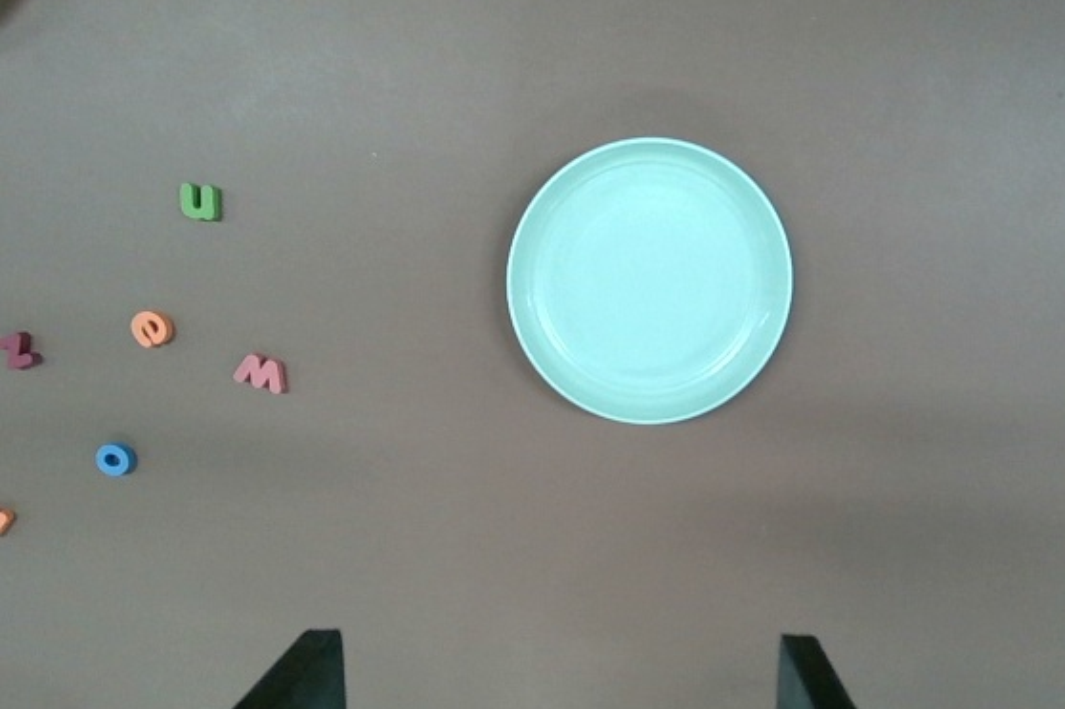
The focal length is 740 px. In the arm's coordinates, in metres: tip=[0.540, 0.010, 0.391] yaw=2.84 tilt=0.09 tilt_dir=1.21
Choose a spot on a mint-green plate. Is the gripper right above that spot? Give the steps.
Mint-green plate: pixel (647, 276)
Going straight down, the gripper lands at: (599, 357)
Gap right in the picture ~ 0.035 m
Gap up in the picture ~ 0.059 m
Picture right, in the arm's axes = (cos(yaw), sin(yaw)) = (cos(2.84), sin(2.84)) = (-0.955, 0.297)
Picture up, in the arm's axes = (-sin(yaw), cos(yaw)) = (-0.297, -0.955)
Move = gap right * picture right + gap up * picture up = 0.035 * (-0.955, 0.297) + 0.059 * (-0.297, -0.955) = (-0.051, -0.046) m
Target = tip + move = (0.540, 0.010) + (-0.051, -0.046) = (0.489, -0.036) m
Distance to move = sqrt((-0.051)**2 + (-0.046)**2) = 0.069 m
Lined up (within 0.02 m)? 0.069 >= 0.02, so no
